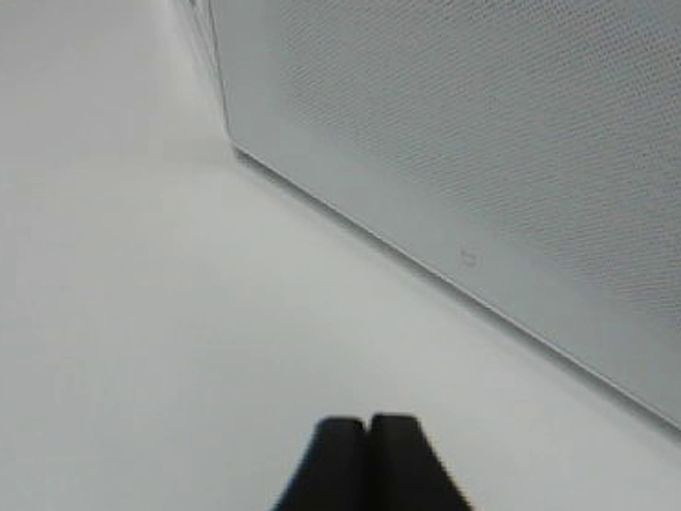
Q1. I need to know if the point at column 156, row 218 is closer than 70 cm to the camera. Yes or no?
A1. yes

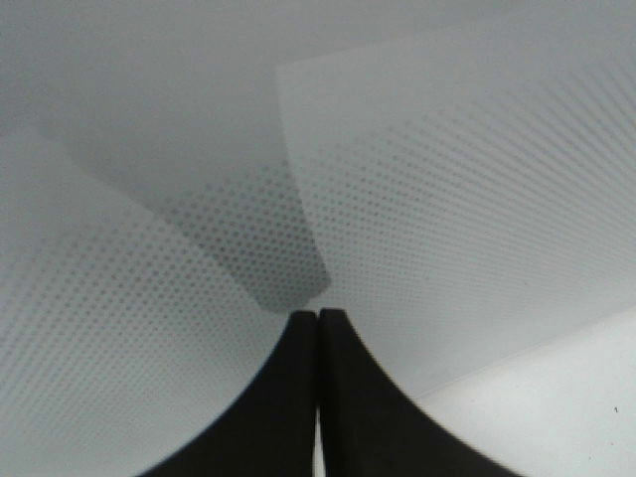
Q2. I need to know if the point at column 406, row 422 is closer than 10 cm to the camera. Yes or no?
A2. yes

